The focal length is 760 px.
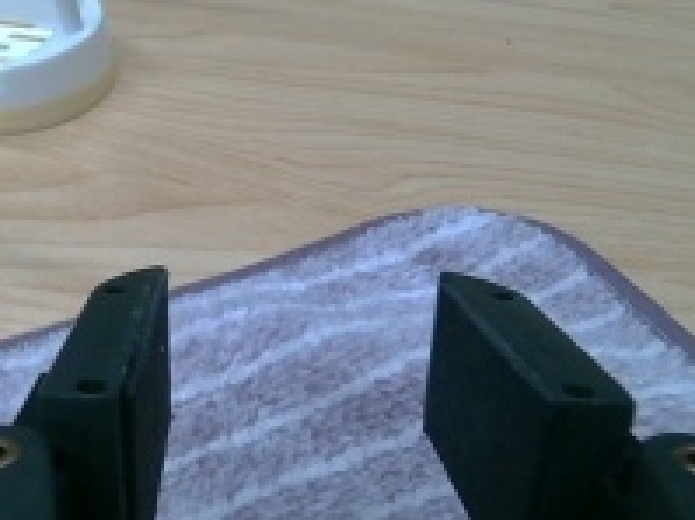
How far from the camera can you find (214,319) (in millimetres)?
198

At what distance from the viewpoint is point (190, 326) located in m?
0.196

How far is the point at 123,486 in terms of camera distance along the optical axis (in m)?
0.072

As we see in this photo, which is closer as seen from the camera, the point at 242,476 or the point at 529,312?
the point at 529,312

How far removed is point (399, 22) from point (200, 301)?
6.83 inches

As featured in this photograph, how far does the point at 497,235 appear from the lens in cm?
21.5

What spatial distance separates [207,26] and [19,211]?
0.129m

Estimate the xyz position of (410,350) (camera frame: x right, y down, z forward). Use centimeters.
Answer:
(1.5, 2.3, 19.5)

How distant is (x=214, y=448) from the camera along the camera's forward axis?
171 millimetres

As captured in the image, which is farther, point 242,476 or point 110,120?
point 110,120

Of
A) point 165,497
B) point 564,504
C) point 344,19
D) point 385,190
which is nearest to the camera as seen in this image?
point 564,504

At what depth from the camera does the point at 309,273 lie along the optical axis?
0.212 metres

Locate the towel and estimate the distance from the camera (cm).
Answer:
(323,479), 16.7 cm

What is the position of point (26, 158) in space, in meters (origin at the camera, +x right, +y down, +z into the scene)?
(-0.109, -0.035, 0.248)

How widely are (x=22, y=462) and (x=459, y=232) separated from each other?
0.165 meters

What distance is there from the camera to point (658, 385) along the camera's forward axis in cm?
18.7

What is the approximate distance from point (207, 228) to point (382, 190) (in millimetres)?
56

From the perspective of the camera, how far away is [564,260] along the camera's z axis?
0.695 feet
